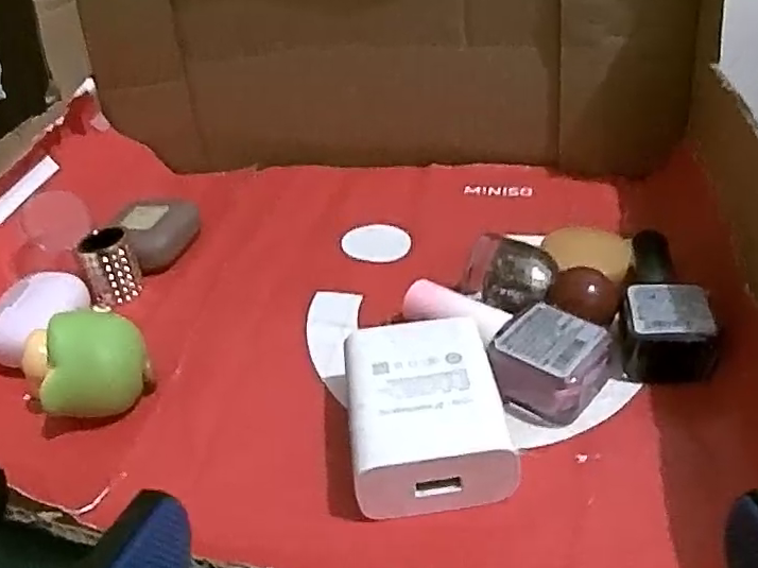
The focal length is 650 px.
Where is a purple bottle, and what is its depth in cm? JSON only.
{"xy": [551, 357], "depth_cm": 20.4}
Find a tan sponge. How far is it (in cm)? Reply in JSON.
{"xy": [584, 247], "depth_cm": 25.6}
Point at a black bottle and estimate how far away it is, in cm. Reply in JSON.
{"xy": [670, 314], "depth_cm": 21.9}
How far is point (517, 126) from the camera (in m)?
0.337
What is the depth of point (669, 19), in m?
0.288
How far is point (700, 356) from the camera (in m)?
0.211
